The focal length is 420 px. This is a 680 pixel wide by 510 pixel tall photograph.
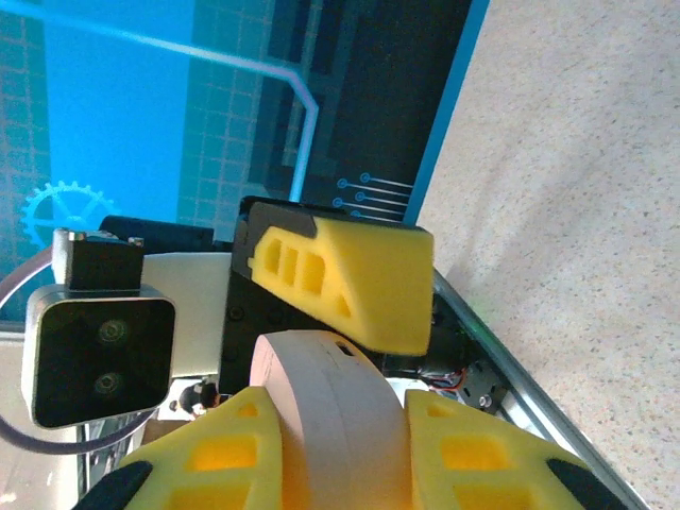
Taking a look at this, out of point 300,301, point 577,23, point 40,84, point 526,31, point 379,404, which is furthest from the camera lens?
point 40,84

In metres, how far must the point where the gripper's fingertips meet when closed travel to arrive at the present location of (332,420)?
0.019

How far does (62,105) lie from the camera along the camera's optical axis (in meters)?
0.622

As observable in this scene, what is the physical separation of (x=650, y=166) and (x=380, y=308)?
0.360m

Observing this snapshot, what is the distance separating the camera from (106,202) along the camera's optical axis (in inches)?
27.46

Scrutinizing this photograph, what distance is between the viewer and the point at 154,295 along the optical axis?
14.4 cm

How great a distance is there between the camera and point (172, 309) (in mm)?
146

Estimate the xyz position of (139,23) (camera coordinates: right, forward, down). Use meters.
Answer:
(-0.292, 0.595, -0.340)

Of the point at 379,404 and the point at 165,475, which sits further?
the point at 379,404

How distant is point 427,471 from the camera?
6.2 centimetres

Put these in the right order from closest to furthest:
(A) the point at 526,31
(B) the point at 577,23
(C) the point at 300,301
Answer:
(C) the point at 300,301 < (B) the point at 577,23 < (A) the point at 526,31

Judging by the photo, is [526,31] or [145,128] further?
[145,128]

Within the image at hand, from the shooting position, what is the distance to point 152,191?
27.72 inches

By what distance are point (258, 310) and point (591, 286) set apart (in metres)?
0.340

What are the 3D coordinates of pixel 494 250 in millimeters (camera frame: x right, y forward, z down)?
(192, 521, -11)

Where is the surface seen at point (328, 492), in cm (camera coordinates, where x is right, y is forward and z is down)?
(-0.2, 6.9, 3.9)

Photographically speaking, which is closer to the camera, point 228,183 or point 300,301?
point 300,301

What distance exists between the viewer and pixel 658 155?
33.6 cm

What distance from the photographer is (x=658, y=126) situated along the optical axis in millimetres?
339

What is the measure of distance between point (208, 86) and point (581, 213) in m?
0.555

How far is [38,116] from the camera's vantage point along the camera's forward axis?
62.2 cm

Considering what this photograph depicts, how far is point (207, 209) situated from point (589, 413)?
63.0 cm

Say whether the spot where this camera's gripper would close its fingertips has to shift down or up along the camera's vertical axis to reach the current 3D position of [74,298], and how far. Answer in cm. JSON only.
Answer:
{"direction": "up", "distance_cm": 2.3}

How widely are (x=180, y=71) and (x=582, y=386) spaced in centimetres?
66.9

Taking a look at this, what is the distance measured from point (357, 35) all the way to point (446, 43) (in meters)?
0.154

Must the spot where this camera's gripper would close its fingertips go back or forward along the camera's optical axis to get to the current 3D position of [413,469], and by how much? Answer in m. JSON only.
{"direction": "back", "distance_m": 0.026}

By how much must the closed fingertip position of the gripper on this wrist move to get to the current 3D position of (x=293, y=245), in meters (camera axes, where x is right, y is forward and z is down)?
(-0.015, 0.025, -0.038)
